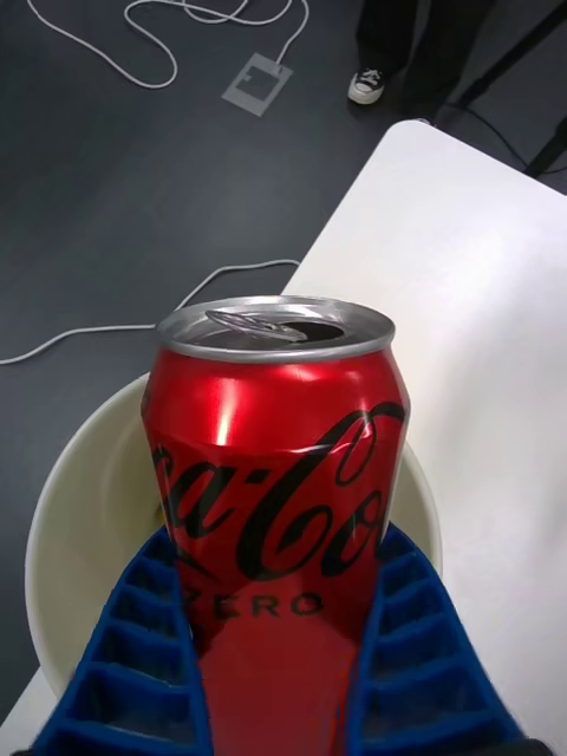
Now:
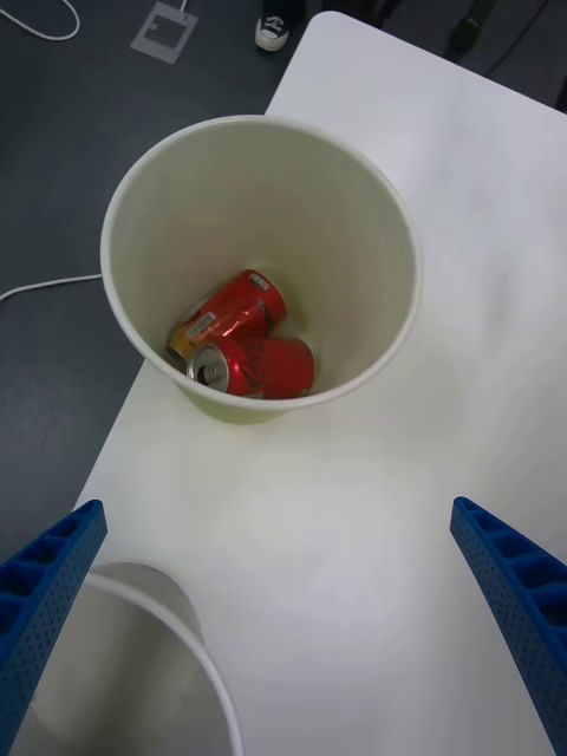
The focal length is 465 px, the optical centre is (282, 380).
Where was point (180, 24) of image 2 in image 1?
[273, 76]
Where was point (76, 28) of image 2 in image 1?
[172, 76]
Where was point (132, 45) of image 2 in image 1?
[224, 95]
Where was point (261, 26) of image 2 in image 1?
[356, 80]
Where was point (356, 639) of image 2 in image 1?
out of view
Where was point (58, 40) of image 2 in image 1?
[152, 88]
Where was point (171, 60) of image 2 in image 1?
[259, 112]
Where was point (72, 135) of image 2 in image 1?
[152, 181]
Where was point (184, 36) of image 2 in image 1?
[276, 88]
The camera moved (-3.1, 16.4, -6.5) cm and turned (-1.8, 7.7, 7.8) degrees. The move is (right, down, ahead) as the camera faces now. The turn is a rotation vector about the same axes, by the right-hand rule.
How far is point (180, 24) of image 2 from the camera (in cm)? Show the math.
In image 1: (273, 76)
Lens distortion: small
Without the rotation = (273, 76) rotated by (1.8, -7.7, -7.8) degrees = (165, 58)
Disparity in y = 58 - 24 = 34 px
Pixels from centre = 58 - 380 = -322 px
Depth = (focal length * move down - pixels from centre * move ahead) / disparity = (465 * 16.4 - (-322) * (-6.5)) / 34 = (7626 - 2093) / 34 = 5533 / 34 = 162.7 cm
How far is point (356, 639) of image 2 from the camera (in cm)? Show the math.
In image 1: out of view, so can't triangulate
Depth: about 46.9 cm
